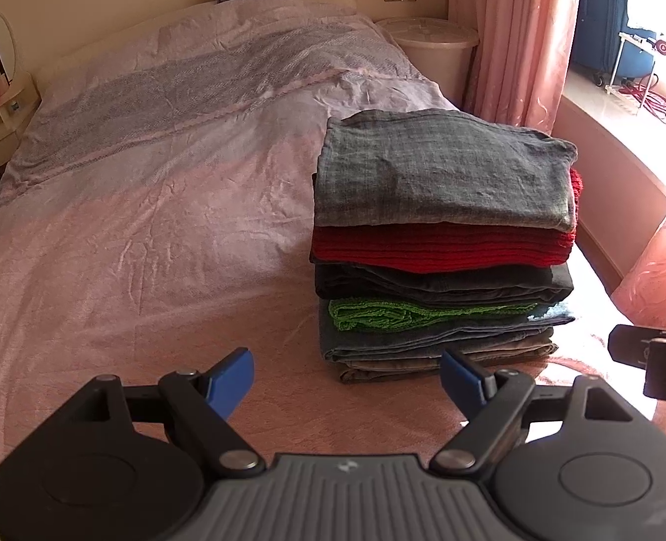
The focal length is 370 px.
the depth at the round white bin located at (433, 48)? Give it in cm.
About 123.3 cm from the camera.
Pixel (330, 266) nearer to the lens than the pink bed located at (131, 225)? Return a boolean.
true
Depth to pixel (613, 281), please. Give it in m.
1.033 m, roughly.
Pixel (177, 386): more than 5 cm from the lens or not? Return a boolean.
true
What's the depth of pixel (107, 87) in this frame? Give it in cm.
Estimated at 93.2 cm.
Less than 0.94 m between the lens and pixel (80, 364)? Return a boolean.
true
